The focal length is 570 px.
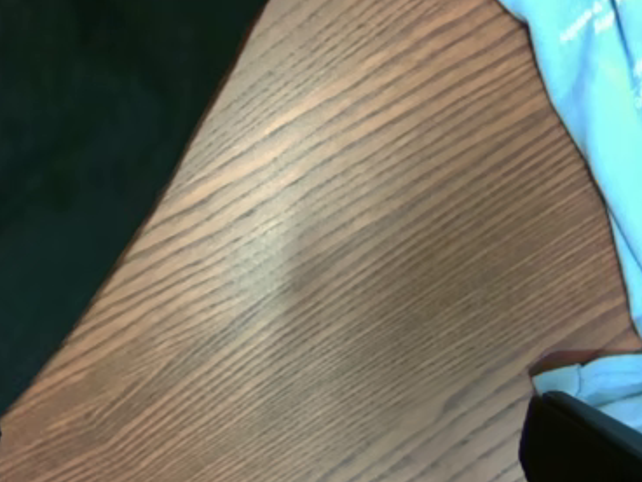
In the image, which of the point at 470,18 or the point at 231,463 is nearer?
the point at 470,18

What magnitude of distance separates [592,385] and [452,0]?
0.649 feet

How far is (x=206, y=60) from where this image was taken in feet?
0.953

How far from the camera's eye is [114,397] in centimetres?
30.6

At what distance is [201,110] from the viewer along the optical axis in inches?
11.52

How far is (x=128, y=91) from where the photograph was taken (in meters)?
0.293

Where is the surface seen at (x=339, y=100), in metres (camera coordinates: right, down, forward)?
(0.009, -0.072, 0.289)

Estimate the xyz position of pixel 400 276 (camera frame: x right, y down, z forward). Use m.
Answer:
(0.039, 0.018, 0.294)

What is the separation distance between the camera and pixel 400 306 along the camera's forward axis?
295mm

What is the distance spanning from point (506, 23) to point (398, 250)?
0.123 m

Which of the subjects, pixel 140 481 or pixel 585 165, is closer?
pixel 585 165

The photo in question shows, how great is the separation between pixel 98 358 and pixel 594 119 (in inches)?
11.01

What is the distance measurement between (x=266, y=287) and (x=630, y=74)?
0.200m

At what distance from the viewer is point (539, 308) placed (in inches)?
11.50

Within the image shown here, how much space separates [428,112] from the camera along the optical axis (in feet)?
0.944

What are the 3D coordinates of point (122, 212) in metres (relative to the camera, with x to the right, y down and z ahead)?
(-0.108, -0.016, 0.298)

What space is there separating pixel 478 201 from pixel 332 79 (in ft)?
0.313

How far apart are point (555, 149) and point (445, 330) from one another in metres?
0.104

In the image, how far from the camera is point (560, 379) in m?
0.289

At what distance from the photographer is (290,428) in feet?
0.992
